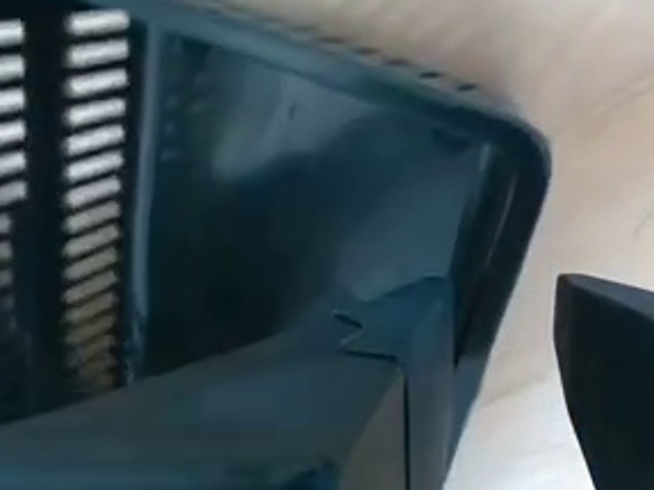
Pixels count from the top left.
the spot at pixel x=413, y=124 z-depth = 170mm
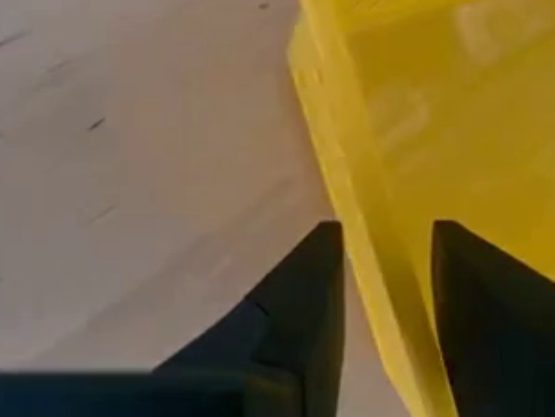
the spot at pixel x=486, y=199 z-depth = 157mm
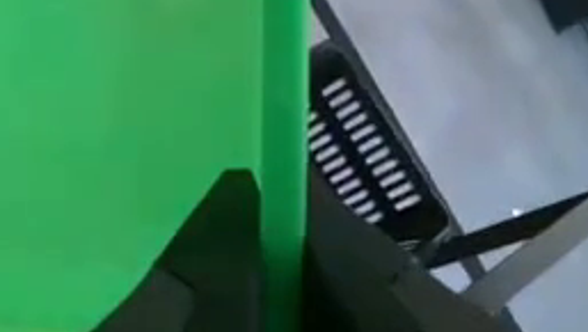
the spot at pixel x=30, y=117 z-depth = 167mm
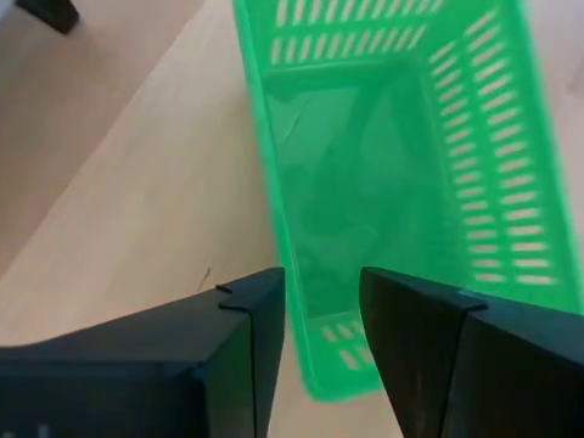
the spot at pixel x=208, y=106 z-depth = 199mm
